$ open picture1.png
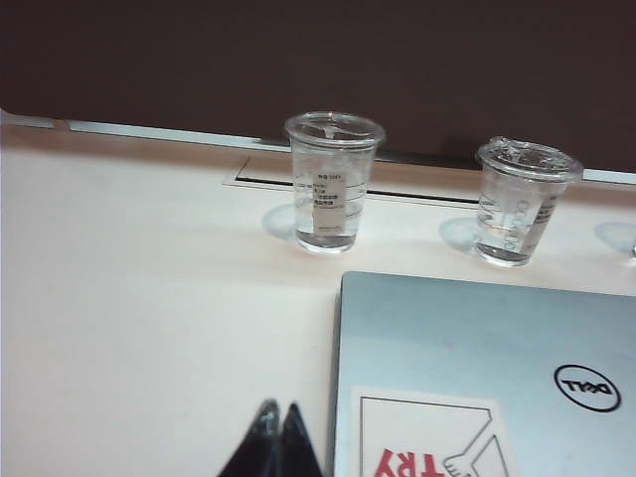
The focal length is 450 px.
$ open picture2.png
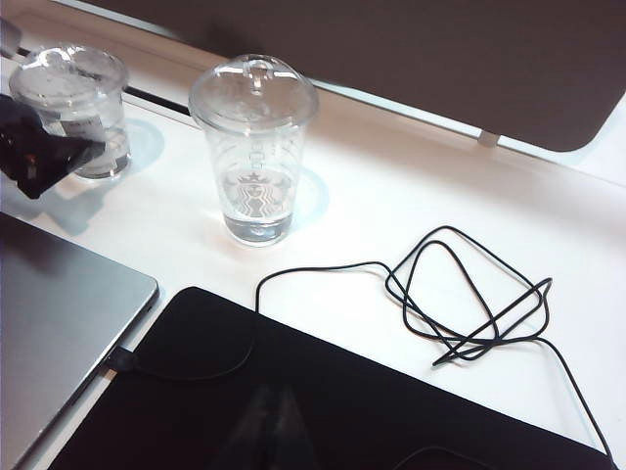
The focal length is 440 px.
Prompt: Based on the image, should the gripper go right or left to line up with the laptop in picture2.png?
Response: Left

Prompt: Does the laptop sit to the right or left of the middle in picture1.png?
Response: Right

